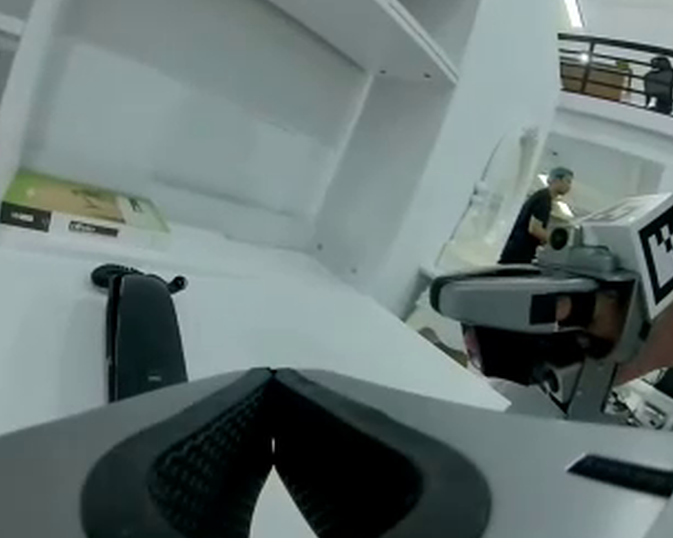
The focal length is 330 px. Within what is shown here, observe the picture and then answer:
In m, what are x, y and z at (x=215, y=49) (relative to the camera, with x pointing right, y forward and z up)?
(-0.212, 0.504, 0.404)

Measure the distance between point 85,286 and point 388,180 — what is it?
2.065ft

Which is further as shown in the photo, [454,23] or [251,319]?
[454,23]

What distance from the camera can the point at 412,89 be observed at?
698 mm

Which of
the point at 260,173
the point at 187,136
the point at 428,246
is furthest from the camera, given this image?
the point at 428,246

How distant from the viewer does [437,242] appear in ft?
4.610

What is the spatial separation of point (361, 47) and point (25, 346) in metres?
0.747

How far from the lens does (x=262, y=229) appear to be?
752 mm

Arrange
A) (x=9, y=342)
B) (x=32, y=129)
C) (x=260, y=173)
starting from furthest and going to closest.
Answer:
(x=260, y=173), (x=32, y=129), (x=9, y=342)

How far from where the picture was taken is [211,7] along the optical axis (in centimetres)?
45.6

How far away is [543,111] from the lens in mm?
1677

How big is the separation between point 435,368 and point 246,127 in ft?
1.880

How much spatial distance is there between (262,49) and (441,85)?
15.35 inches

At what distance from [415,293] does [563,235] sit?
125.1 cm

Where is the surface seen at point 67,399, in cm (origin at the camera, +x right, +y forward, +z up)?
(-18.9, 19.4, -10.5)

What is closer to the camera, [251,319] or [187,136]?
[251,319]

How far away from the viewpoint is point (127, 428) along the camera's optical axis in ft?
0.210

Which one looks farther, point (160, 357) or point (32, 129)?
point (32, 129)

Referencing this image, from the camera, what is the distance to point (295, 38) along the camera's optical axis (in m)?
0.596

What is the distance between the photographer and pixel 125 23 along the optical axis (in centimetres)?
38.0

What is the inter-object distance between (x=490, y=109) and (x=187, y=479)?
150.3cm

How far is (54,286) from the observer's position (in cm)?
27.8

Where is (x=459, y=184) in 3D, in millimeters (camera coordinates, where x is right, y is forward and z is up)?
(501, 1317, 324)
